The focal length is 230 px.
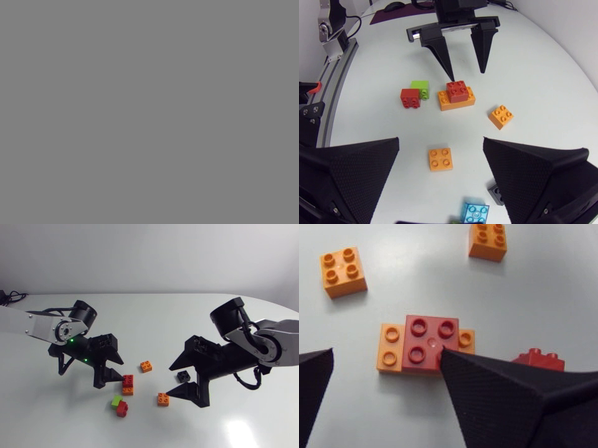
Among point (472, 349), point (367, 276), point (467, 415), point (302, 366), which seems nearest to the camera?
point (302, 366)

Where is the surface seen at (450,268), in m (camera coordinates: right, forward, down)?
(0.003, 0.190, -0.056)

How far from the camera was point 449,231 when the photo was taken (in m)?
0.202

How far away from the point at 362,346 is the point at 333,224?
128 mm

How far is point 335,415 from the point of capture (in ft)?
0.460

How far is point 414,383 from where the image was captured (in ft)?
0.518

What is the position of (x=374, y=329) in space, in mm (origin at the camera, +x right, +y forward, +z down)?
(-54, 162, -4)

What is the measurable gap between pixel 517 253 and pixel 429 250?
0.089m

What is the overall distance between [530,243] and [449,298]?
0.375ft

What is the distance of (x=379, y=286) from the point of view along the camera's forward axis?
6.79 inches

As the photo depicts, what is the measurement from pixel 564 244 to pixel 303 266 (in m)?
0.277

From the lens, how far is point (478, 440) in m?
0.091

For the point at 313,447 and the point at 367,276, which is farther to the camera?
the point at 367,276

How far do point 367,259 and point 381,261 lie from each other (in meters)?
0.013

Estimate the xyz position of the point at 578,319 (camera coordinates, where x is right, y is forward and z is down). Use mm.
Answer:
(131, 202, -9)

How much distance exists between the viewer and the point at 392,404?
15.1 cm

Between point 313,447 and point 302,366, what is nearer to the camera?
point 302,366

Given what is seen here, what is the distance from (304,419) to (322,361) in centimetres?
3.0

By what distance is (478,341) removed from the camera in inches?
6.92

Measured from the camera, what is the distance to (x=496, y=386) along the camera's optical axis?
78 millimetres

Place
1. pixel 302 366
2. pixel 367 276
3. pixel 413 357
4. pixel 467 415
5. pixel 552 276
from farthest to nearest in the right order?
1. pixel 552 276
2. pixel 367 276
3. pixel 413 357
4. pixel 467 415
5. pixel 302 366

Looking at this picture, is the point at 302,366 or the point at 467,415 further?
the point at 467,415

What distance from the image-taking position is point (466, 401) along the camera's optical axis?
0.102 m
